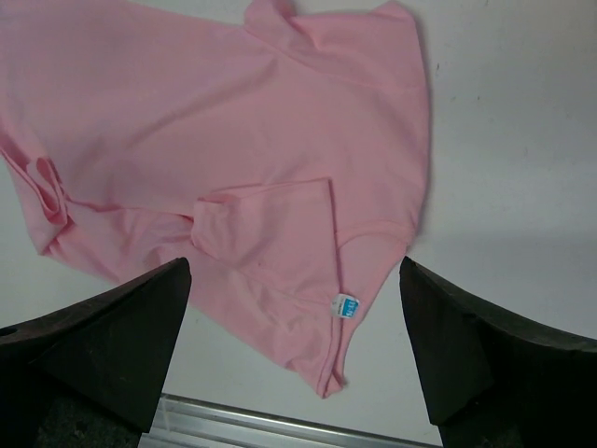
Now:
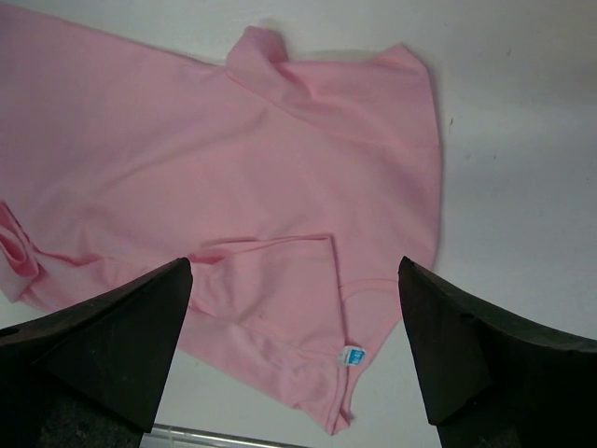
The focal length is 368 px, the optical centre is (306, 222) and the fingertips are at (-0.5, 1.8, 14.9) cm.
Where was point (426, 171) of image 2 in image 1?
[416, 111]
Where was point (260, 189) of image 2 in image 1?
[268, 134]
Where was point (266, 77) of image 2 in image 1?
[276, 27]
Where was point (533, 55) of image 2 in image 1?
[508, 2]
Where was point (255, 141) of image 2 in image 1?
[265, 88]
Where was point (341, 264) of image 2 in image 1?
[338, 208]
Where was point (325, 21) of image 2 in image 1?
out of view
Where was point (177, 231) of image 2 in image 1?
[192, 179]
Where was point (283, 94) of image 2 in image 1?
[289, 41]
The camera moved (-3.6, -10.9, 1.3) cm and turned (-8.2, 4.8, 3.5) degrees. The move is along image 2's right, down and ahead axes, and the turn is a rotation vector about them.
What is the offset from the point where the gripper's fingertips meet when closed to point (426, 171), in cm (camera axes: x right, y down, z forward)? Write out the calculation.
Same point in image 1: (416, 111)
Lens distortion: small
With the camera's turn undone = (416, 111) rotated by (8.2, -4.8, -3.5) degrees = (380, 48)
Parallax in y = 48 - 171 = -123 px
Pixels from centre = 48 - 222 = -174 px
Depth = (focal length * move down - pixels from centre * move ahead) / parallax = (368 * (-10.9) - (-174) * 1.3) / (-123) = (-4011.2 - (-226.2)) / (-123) = -3785 / (-123) = 30.8 cm
Right of the camera = (x - centre x) * depth / focal length = (426 - 306) * 30.8 / 368 = 10.0 cm
Down from the camera = (y - centre y) * depth / focal length = (171 - 222) * 30.8 / 368 = -4.3 cm
From the fingertips = (right, down, depth) - fingertips = (10.0, -4.3, 30.8) - (-0.5, 1.8, 14.9) = (10.5, -6.1, 15.9) cm
Would closing now pinch that exact spot? no
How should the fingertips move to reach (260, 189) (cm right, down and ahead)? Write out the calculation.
Same point in image 1: (268, 134)
Lens distortion: small
With the camera's turn undone = (268, 134) rotated by (8.2, -4.8, -3.5) degrees = (227, 78)
Parallax in y = 78 - 189 = -111 px
Pixels from centre = 78 - 222 = -144 px
Depth = (focal length * move down - pixels from centre * move ahead) / parallax = (368 * (-10.9) - (-144) * 1.3) / (-111) = (-4011.2 - (-187.2)) / (-111) = -3824 / (-111) = 34.5 cm
Right of the camera = (x - centre x) * depth / focal length = (260 - 306) * 34.5 / 368 = -4.3 cm
Down from the camera = (y - centre y) * depth / focal length = (189 - 222) * 34.5 / 368 = -3.1 cm
From the fingertips = (right, down, depth) - fingertips = (-4.3, -3.1, 34.5) - (-0.5, 1.8, 14.9) = (-3.8, -4.9, 19.6) cm
Would closing now pinch that exact spot? no
